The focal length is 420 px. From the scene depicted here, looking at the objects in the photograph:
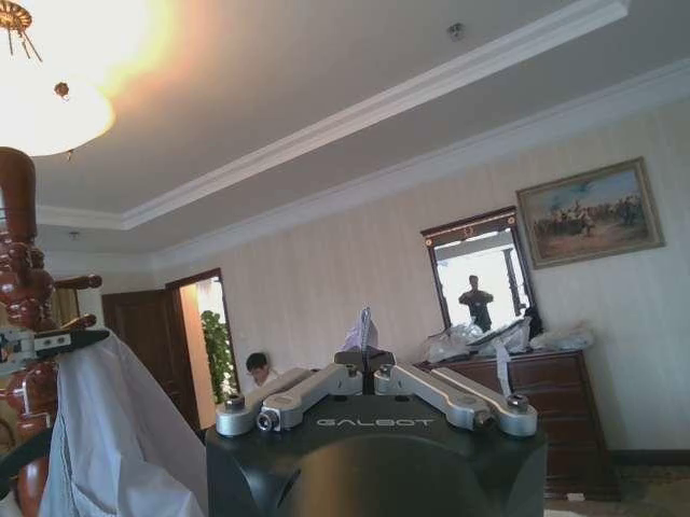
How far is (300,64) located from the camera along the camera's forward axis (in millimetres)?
2160

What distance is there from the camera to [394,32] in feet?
6.715

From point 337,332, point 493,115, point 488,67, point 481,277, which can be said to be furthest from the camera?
point 337,332

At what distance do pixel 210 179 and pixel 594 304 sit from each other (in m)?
3.029

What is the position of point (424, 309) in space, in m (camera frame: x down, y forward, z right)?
(0.410, 3.574, 0.710)

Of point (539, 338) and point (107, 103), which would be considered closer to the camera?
point (107, 103)

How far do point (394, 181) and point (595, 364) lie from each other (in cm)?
209.5

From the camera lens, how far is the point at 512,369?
274.7 cm

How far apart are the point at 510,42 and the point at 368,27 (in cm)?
84.2

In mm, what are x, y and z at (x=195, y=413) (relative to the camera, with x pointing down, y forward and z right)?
(1813, 5005, -1724)

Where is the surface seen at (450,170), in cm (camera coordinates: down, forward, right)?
(-74.5, 345.9, 90.0)

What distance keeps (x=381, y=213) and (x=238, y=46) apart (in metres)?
2.093

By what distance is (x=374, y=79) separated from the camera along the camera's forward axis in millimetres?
2440

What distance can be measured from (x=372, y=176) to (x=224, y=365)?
9.208ft

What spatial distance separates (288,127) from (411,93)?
84.3 cm

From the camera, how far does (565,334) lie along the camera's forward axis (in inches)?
105.04

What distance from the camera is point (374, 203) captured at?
149.77 inches

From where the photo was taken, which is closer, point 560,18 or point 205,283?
point 560,18

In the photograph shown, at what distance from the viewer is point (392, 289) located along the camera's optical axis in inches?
146.42

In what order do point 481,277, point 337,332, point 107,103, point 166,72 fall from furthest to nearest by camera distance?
point 337,332 → point 481,277 → point 166,72 → point 107,103

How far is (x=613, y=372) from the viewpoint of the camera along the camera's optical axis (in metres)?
2.891

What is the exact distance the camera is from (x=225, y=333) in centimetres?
476.3

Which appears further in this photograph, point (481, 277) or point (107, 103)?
point (481, 277)
